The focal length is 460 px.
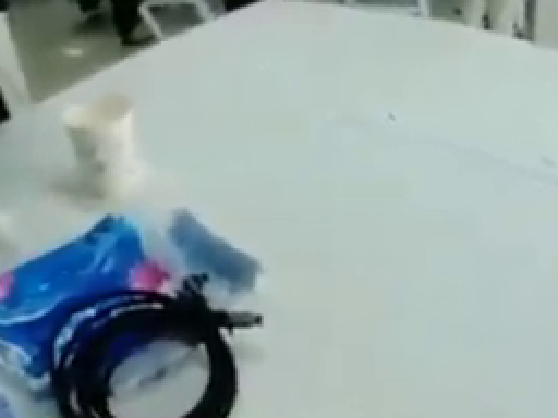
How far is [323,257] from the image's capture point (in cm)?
35.1

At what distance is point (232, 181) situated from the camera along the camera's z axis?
43.7 centimetres

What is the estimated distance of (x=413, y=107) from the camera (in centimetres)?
56.9

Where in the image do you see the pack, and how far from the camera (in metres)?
(51, 308), 0.261 metres

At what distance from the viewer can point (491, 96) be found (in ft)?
1.991

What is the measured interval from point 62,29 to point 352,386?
181.41 inches

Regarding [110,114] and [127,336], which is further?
[110,114]

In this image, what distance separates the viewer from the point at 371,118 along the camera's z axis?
540 mm

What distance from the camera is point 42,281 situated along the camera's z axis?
0.298m

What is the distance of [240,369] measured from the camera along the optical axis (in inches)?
10.63

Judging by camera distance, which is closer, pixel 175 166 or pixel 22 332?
pixel 22 332

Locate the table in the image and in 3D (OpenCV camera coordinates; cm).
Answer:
(517, 281), at (19.2, 5.2, 32.6)

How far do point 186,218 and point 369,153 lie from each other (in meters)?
0.220

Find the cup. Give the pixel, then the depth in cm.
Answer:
(101, 144), 38.2 cm

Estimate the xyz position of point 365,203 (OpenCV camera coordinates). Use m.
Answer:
(0.077, -0.005, 0.405)

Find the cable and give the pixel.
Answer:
[147, 355]

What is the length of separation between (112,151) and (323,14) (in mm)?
764

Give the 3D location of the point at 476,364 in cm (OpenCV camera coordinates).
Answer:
(13.4, 9.5, 27.0)

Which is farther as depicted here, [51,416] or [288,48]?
[288,48]

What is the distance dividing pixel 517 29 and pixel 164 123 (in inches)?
109.22

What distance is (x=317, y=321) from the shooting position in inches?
11.84
